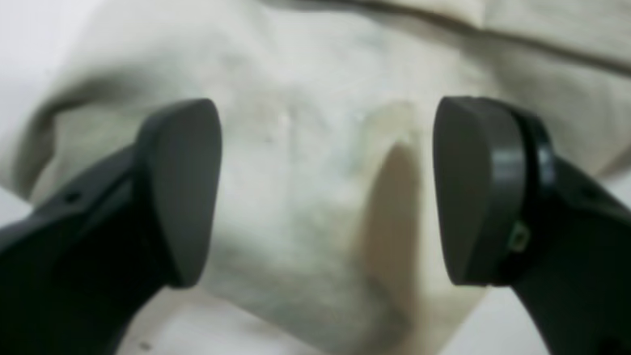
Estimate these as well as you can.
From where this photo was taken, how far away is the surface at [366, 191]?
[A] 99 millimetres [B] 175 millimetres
B
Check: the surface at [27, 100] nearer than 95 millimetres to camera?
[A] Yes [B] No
B
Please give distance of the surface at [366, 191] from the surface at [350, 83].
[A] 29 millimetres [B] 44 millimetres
B
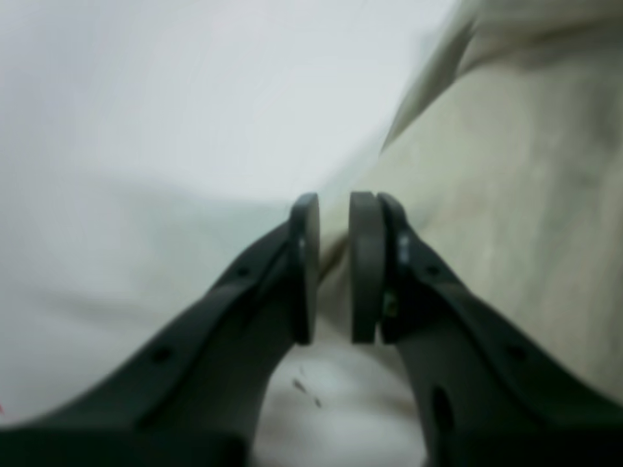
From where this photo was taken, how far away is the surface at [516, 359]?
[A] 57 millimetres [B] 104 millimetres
A
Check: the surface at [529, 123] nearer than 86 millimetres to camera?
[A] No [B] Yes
A
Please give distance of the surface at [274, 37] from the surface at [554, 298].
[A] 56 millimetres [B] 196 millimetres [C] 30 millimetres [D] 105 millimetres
B
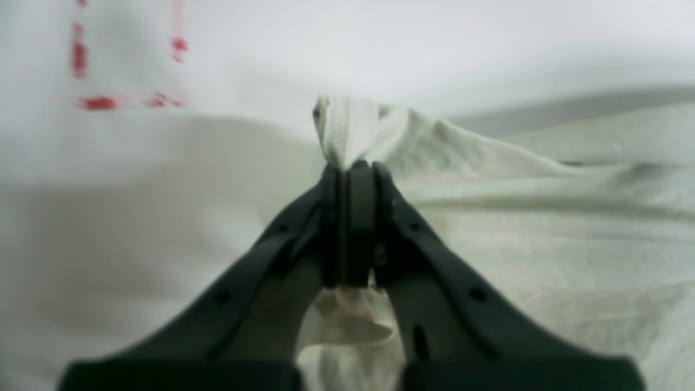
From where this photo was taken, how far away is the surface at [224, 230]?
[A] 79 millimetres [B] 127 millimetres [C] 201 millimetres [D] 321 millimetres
C
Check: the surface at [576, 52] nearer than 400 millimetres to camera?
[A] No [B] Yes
B
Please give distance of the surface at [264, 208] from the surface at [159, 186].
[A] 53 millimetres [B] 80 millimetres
B
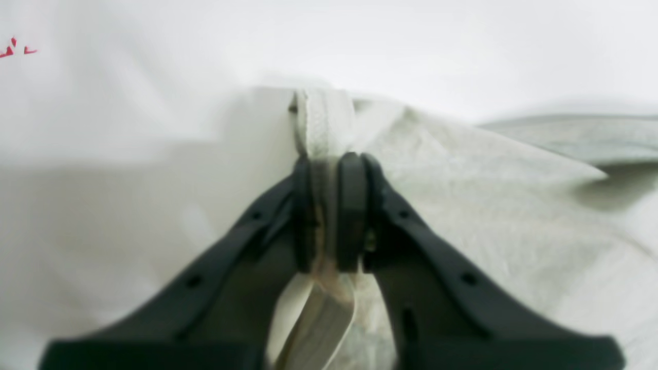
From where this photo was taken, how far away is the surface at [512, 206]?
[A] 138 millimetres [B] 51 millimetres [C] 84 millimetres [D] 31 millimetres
A
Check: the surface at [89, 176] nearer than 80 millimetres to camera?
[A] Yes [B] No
B
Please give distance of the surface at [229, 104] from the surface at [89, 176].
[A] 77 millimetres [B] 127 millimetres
A
